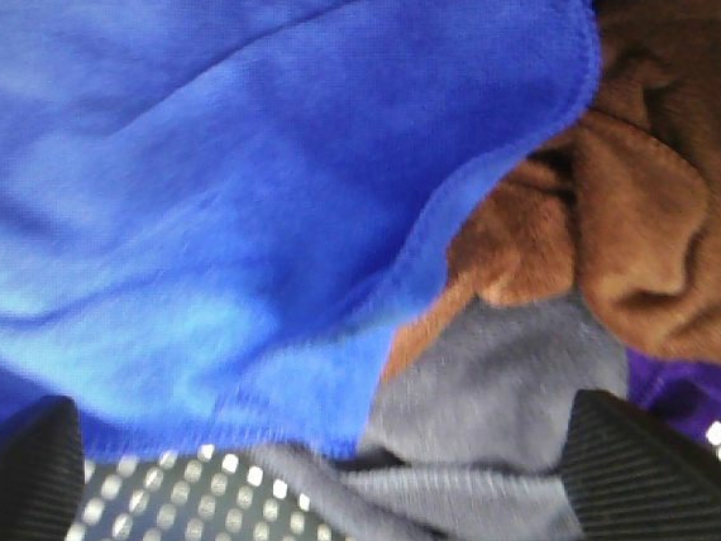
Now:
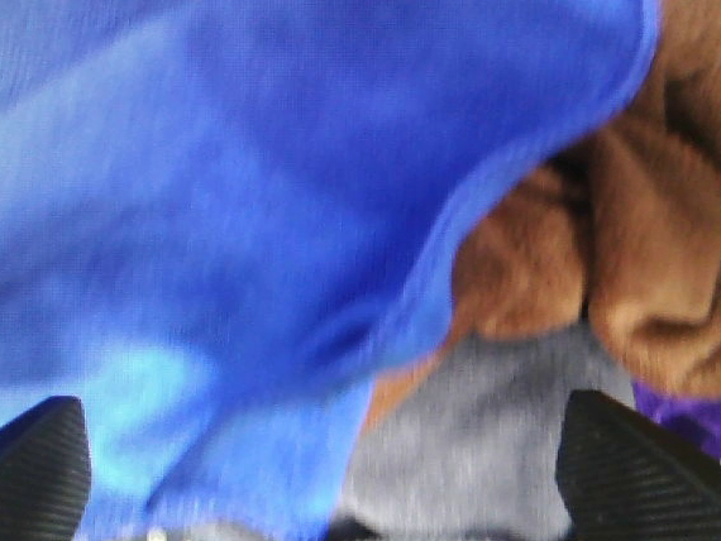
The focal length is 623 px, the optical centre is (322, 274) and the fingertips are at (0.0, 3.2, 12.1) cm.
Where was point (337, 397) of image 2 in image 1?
[352, 341]
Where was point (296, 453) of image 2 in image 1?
[329, 386]
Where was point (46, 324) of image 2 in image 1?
[149, 284]
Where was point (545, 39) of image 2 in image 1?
[520, 69]
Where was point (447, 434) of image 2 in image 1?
[458, 382]
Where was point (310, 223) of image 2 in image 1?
[346, 207]
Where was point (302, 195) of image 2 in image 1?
[340, 186]
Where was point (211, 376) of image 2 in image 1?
[272, 328]
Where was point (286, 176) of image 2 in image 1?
[327, 171]
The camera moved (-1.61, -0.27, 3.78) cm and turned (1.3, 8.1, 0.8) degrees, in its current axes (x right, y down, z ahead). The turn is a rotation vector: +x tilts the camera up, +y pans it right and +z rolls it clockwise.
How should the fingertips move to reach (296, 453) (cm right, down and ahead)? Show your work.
In image 1: (329, 386)
Lens distortion: small
With the camera's turn undone = (329, 386) rotated by (-1.3, -8.1, -0.8) degrees = (242, 402)
Parallax in x = 242 - 296 = -54 px
Pixels from centre = 242 - 322 = -80 px
Depth = (focal length * move right - pixels from centre * move ahead) / parallax = (623 * (-1.61) - (-80) * 3.78) / (-54) = (-1003.03 - (-302.4)) / (-54) = -700.63 / (-54) = 13.0 cm
Right of the camera = (x - centre x) * depth / focal length = (296 - 322) * 13.0 / 623 = -0.5 cm
Down from the camera = (y - centre y) * depth / focal length = (453 - 274) * 13.0 / 623 = 3.7 cm
Offset = (right, down, depth) - fingertips = (-0.5, 3.7, 13.0) - (0.0, 3.2, 12.1) = (-0.5, 0.5, 0.9) cm
If I closed now, would that point be between the fingertips? maybe
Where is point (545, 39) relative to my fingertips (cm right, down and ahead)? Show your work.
In image 1: (520, 69)
Lens distortion: small
With the camera's turn undone = (520, 69) rotated by (-1.3, -8.1, -0.8) degrees = (423, 89)
Parallax in x = 423 - 545 = -122 px
Pixels from centre = 423 - 322 = 101 px
Depth = (focal length * move right - pixels from centre * move ahead) / parallax = (623 * (-1.61) - 101 * 3.78) / (-122) = (-1003.03 - 381.78) / (-122) = -1384.81 / (-122) = 11.4 cm
Right of the camera = (x - centre x) * depth / focal length = (545 - 322) * 11.4 / 623 = 4.1 cm
Down from the camera = (y - centre y) * depth / focal length = (39 - 274) * 11.4 / 623 = -4.3 cm
Offset = (right, down, depth) - fingertips = (4.1, -4.3, 11.4) - (0.0, 3.2, 12.1) = (4.1, -7.5, -0.7) cm
If I closed now, would that point be between the fingertips? no
